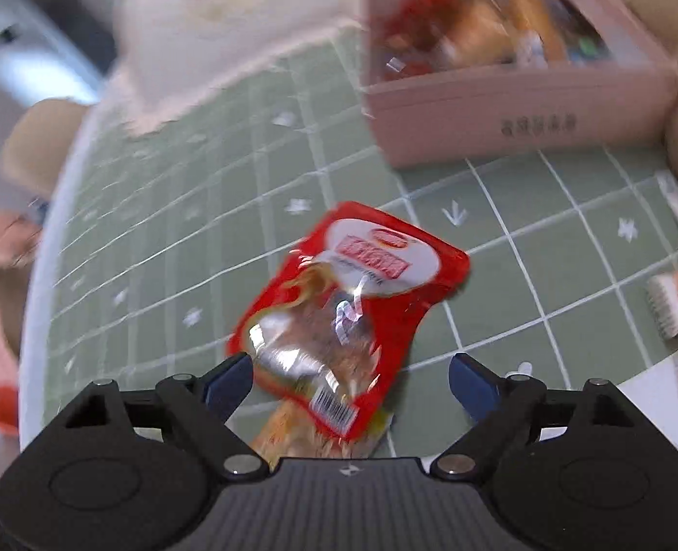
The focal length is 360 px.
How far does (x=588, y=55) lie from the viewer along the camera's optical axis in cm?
18.9

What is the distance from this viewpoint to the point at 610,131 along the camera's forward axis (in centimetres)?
18.0

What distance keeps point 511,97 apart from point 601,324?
0.462 feet

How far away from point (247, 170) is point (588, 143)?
0.28m

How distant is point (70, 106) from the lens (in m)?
0.85

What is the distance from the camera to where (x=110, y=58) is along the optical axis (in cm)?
250.5

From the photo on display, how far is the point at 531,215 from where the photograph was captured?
0.20 meters

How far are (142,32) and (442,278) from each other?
1.557 ft

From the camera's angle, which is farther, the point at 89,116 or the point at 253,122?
the point at 89,116

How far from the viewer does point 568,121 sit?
0.18 meters

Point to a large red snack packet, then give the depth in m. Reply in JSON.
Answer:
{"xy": [350, 313], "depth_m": 0.194}

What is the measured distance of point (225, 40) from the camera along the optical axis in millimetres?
355

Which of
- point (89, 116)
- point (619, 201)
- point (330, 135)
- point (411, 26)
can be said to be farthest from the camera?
point (89, 116)

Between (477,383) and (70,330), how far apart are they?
1.456 ft

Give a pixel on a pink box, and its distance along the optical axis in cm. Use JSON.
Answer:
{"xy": [515, 105], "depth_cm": 18.1}

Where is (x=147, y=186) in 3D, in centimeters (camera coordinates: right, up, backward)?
(-22.8, 10.5, -37.9)

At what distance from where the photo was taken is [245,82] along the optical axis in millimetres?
381

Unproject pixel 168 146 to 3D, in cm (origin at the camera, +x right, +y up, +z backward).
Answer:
(-21.4, 16.0, -39.7)
